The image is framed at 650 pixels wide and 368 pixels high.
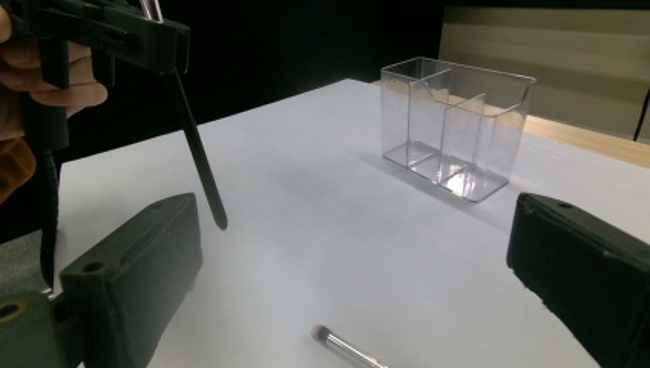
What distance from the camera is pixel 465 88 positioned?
0.321 m

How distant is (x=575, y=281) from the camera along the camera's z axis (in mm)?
71

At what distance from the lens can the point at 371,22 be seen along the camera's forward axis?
104.7 centimetres

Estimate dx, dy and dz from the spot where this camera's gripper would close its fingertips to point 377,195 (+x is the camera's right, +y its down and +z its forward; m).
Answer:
(0.043, 0.005, 0.213)

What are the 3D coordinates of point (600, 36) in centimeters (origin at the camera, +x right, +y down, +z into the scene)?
(92.9, -49.7, 111.6)

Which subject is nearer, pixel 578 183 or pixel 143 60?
pixel 143 60

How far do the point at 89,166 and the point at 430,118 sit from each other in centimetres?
43.6

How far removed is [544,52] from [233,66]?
1167 mm

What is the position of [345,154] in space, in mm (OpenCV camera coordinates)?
(26, -35, 402)

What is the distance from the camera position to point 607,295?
64 mm

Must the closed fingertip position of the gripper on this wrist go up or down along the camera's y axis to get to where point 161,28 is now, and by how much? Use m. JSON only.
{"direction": "up", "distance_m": 0.080}

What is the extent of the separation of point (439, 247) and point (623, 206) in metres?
0.166

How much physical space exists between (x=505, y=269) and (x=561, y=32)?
134.4 centimetres

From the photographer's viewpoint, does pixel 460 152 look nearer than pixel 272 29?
Yes

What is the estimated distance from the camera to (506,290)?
222 millimetres

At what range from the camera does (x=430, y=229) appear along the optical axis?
0.279 metres

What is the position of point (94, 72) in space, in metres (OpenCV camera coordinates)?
(-0.147, -0.071, 0.211)

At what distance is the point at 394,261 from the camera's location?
25.4cm

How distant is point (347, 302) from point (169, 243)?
17.5 centimetres

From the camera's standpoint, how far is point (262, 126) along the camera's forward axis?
495 millimetres

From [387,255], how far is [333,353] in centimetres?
8.8

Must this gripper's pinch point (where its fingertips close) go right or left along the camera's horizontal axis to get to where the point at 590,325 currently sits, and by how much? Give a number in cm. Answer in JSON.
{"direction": "right", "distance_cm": 4.6}

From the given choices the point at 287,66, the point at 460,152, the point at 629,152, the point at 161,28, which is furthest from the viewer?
the point at 287,66

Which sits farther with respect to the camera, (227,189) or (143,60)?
(227,189)

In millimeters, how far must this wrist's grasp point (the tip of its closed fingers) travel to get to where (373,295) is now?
140

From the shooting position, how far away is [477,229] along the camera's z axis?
274mm

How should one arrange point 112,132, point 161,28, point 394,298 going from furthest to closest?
point 112,132 → point 394,298 → point 161,28
